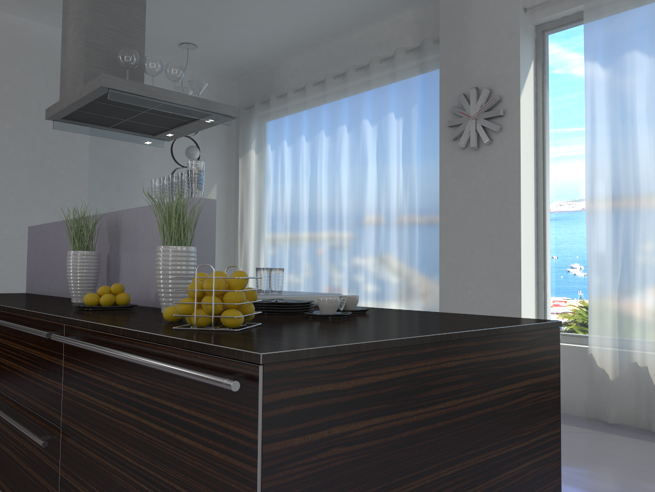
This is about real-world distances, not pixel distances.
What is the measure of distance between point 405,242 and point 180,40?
3.32 m

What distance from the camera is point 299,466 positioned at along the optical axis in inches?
45.1

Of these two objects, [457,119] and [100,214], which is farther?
[457,119]

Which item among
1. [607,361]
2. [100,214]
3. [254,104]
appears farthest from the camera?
[254,104]

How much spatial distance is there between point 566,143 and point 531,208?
56cm

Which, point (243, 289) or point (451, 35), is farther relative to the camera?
point (451, 35)

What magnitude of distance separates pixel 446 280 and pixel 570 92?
5.77ft

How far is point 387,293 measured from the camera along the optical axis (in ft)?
17.7

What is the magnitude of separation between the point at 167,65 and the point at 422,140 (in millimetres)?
2413

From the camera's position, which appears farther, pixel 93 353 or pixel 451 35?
pixel 451 35

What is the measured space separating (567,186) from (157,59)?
3076 millimetres

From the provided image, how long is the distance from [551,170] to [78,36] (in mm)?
3476

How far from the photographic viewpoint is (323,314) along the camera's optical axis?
192cm

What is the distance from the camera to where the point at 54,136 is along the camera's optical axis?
5101 mm

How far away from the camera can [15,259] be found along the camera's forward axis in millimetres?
4854

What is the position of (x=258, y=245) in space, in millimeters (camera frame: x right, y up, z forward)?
(-838, 4, 6851)

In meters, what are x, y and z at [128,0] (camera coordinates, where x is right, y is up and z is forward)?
(-1.25, 1.53, 3.56)

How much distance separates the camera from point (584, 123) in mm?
4259

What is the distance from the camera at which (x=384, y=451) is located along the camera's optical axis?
132 cm

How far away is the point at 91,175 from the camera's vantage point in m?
6.17

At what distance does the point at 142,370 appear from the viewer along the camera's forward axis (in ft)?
4.75

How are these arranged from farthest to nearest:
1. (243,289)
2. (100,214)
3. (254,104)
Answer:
(254,104) > (100,214) > (243,289)

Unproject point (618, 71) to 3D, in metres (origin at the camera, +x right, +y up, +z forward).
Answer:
(2.00, 1.20, 3.90)
